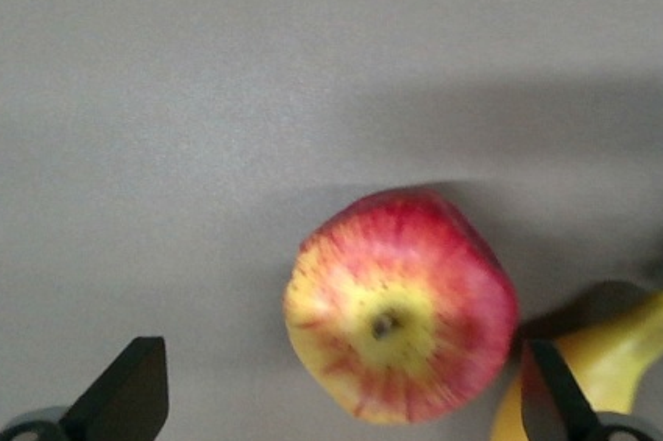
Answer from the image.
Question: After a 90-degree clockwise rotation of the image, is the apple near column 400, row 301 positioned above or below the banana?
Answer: above

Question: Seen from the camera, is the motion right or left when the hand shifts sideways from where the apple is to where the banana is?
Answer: right

